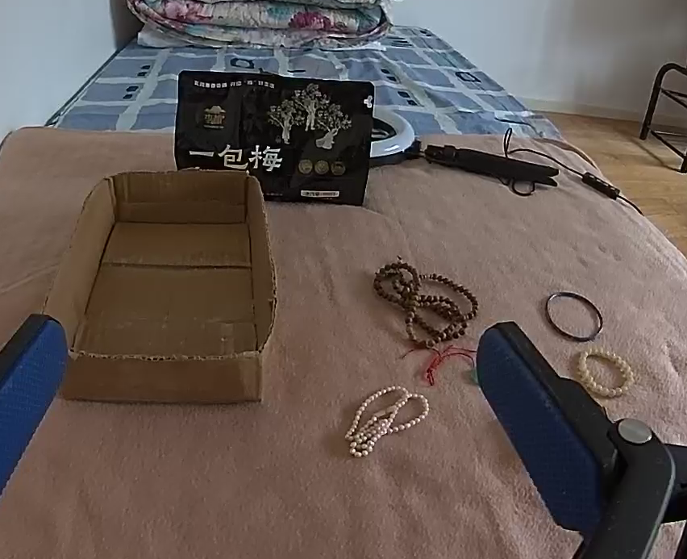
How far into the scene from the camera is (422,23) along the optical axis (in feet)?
5.539

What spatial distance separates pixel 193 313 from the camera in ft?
1.412

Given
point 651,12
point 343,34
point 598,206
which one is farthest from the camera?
point 651,12

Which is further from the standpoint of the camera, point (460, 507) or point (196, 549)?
point (460, 507)

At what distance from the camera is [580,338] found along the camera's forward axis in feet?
1.511

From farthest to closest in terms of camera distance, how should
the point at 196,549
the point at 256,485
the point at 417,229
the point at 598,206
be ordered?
1. the point at 598,206
2. the point at 417,229
3. the point at 256,485
4. the point at 196,549

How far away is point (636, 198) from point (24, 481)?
172.5 centimetres

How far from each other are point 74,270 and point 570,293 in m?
0.501

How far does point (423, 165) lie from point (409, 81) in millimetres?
465

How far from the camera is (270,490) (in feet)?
1.052

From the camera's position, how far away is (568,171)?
2.517ft

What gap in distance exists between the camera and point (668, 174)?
64.91 inches

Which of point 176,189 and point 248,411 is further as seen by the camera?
point 176,189

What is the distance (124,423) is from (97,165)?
16.39 inches

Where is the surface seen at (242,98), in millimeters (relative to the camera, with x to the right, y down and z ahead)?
(-116, -210, 545)

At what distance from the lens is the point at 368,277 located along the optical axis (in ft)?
1.677

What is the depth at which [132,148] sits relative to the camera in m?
0.654

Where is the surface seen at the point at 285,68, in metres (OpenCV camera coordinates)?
(-0.129, -0.487, 1.073)

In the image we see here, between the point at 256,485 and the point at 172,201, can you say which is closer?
the point at 256,485

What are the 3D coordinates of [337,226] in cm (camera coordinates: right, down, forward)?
(-0.7, -6.2, 57.7)

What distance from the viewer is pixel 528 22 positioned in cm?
174.0

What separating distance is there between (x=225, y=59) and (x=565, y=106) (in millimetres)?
1625

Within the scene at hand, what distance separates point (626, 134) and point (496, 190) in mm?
1709
